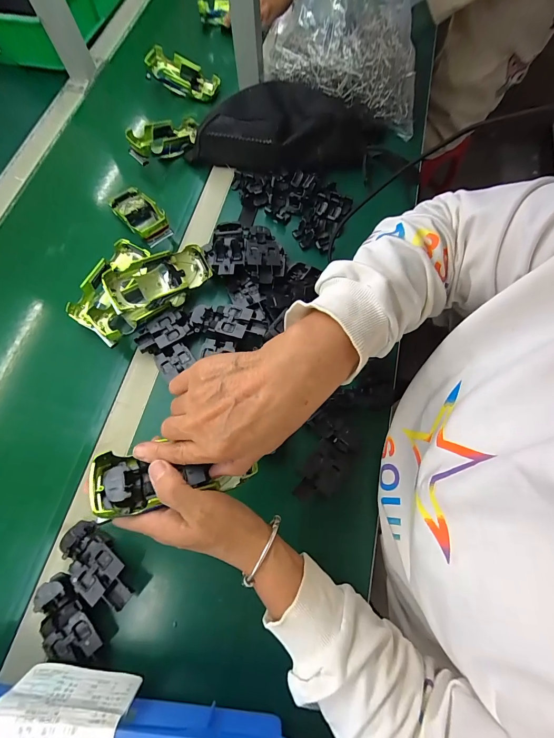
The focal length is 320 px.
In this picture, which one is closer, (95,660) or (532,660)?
(532,660)

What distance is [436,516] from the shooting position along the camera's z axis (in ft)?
0.781

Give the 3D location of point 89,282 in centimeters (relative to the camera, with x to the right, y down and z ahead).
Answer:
(-25.6, -11.8, 44.0)

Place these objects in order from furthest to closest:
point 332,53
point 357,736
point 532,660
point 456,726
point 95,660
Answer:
point 332,53, point 95,660, point 357,736, point 456,726, point 532,660

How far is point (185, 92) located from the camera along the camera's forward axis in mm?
618

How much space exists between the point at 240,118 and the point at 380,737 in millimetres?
719

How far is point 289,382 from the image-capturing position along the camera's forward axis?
22.1 cm

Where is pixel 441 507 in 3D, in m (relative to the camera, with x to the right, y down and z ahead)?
(0.119, 0.100, 0.233)

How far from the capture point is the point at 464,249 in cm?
26.7

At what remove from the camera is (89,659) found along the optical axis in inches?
12.08

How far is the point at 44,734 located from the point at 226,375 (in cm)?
30.3

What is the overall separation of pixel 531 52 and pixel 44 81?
109.3cm

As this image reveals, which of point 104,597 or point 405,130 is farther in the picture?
point 405,130

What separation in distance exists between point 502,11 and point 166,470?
1.104 meters

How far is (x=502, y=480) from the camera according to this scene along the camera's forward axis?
18.3 centimetres

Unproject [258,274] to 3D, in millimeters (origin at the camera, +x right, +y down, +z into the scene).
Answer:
(-24, -123, 419)

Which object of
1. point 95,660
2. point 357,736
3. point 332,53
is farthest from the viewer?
point 332,53

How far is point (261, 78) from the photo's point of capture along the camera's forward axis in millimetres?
590

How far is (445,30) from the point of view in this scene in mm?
692

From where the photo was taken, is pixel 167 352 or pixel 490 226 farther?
pixel 167 352

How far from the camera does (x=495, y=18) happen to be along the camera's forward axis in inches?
27.46

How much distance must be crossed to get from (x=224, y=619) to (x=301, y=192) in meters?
0.566

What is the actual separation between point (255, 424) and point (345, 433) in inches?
7.30
